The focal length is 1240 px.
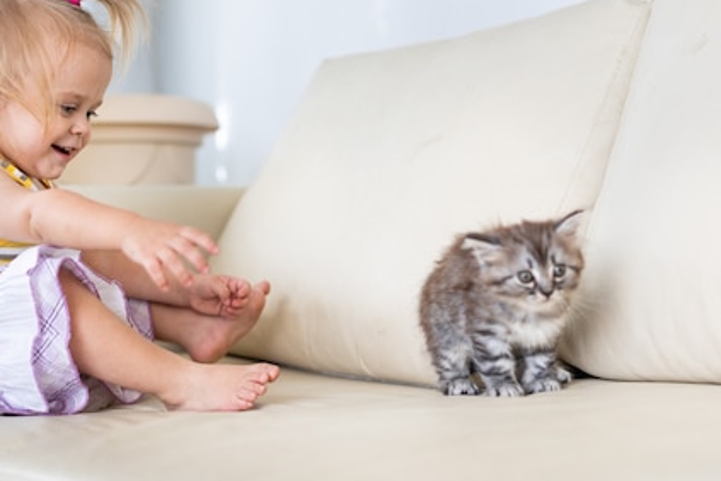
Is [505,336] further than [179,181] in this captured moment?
No

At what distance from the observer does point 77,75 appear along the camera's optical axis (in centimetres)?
167

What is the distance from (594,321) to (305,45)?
167 cm

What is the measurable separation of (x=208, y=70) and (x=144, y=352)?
205 cm

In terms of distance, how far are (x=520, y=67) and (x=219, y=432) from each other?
740 mm

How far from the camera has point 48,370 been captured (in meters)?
1.47

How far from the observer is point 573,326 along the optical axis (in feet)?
4.93

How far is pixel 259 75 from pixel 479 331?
1848 mm

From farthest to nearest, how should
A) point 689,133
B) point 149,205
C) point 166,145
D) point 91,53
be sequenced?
point 166,145
point 149,205
point 91,53
point 689,133

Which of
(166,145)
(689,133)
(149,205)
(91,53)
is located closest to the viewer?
(689,133)

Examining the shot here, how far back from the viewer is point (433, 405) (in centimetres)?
133

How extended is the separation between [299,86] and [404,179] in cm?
134

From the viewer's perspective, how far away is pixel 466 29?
248 centimetres

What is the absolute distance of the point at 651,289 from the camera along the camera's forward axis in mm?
1368

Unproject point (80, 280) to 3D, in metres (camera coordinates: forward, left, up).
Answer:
(1.52, 0.34, -0.05)

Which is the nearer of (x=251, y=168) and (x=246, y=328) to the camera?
(x=246, y=328)

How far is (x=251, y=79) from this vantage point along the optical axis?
3.23m

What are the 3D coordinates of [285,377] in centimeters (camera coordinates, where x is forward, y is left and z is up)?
(177, 11, -19)

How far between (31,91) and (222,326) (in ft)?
1.39

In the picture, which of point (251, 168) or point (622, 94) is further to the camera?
point (251, 168)

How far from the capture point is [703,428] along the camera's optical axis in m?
1.03

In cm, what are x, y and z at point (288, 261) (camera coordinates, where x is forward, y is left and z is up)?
(185, 11, -3)

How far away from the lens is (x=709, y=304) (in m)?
1.31
